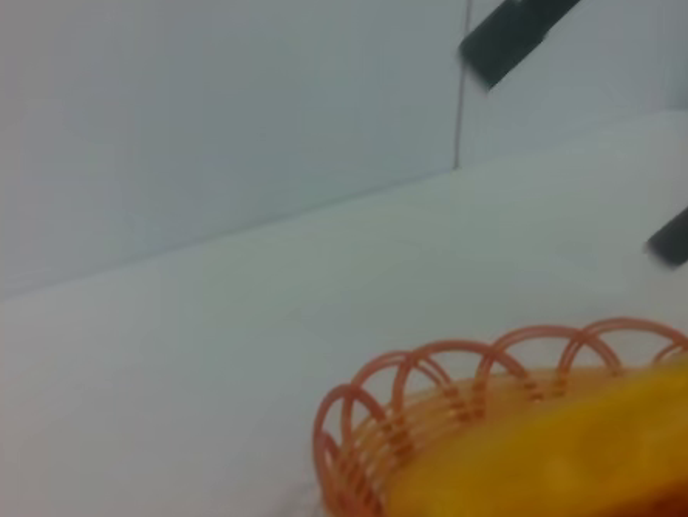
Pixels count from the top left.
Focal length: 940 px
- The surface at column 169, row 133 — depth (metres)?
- Depth: 0.484 m.
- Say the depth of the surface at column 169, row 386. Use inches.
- The depth is 14.8 in.
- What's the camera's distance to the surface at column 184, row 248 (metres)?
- Looks like 0.516 m.
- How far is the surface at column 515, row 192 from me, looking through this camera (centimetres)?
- 64.6 cm or so.
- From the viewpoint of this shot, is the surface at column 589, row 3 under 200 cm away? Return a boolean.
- true
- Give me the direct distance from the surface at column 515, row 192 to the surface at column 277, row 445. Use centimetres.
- roughly 35.5 cm
